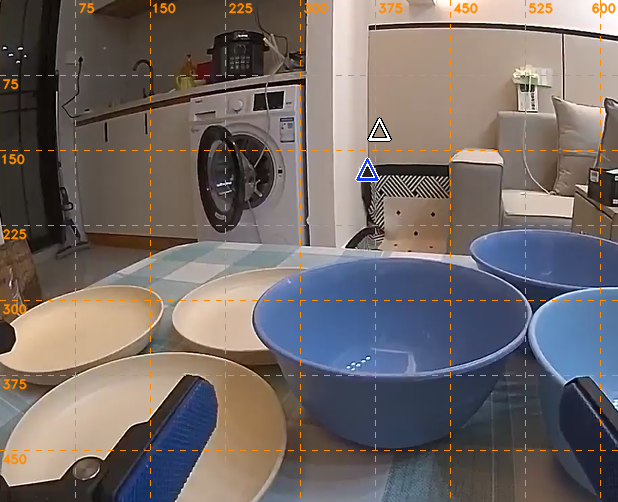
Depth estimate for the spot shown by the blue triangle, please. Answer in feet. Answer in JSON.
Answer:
{"value_ft": 7.2}
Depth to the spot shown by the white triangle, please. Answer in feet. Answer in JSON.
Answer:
{"value_ft": 7.1}
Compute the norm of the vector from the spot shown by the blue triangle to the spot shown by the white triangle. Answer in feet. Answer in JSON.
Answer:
{"value_ft": 0.8}
